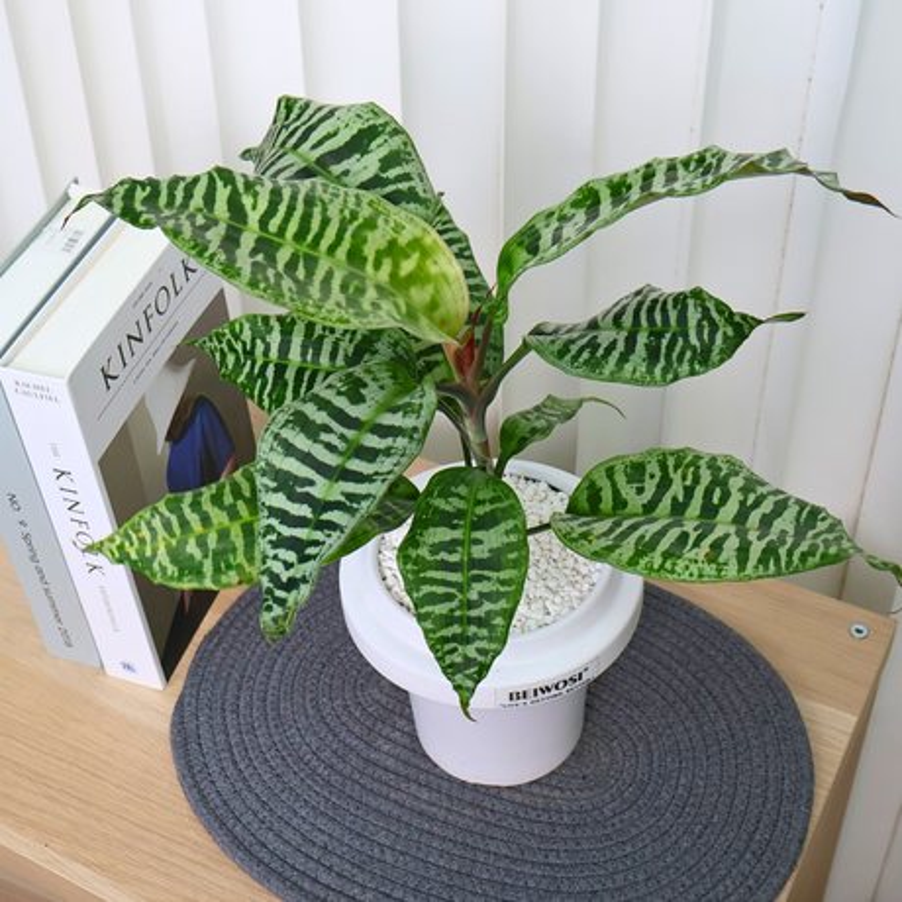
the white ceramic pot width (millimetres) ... 173
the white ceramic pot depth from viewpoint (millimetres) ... 799
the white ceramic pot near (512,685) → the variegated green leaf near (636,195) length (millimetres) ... 257
